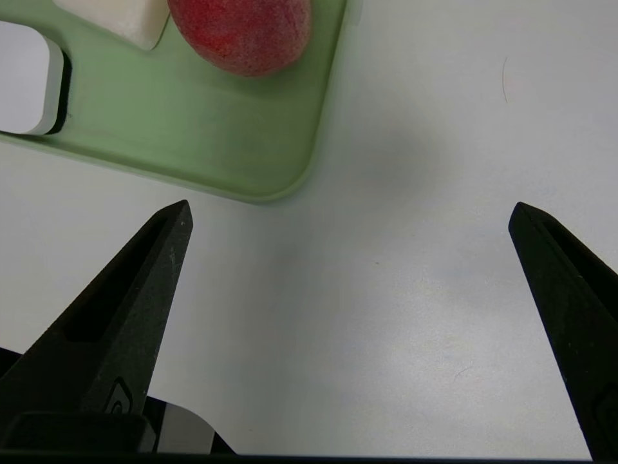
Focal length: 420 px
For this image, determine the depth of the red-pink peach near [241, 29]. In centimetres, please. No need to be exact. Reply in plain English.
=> The red-pink peach near [241, 29] lies at roughly 18 centimetres from the camera.
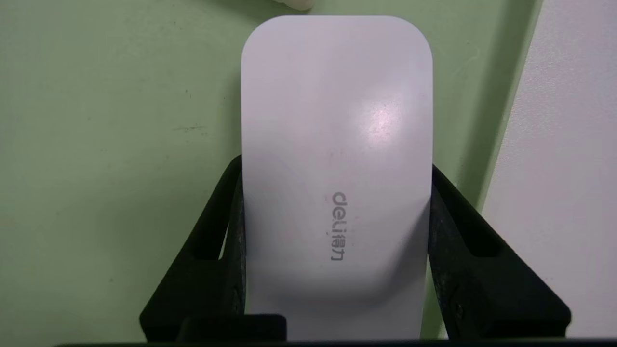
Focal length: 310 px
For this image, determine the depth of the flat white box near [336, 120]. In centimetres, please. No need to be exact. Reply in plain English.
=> The flat white box near [336, 120] lies at roughly 10 centimetres from the camera.
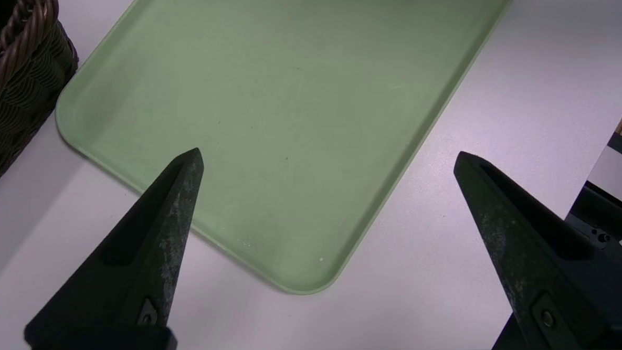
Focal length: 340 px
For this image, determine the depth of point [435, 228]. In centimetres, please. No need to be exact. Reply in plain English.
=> Point [435, 228] lies at roughly 29 centimetres from the camera.
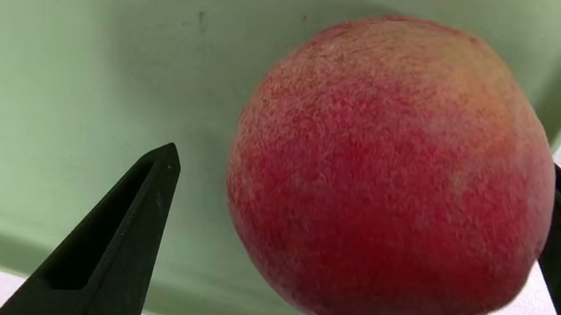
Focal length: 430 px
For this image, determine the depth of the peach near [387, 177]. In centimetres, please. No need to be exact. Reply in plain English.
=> The peach near [387, 177] lies at roughly 7 centimetres from the camera.
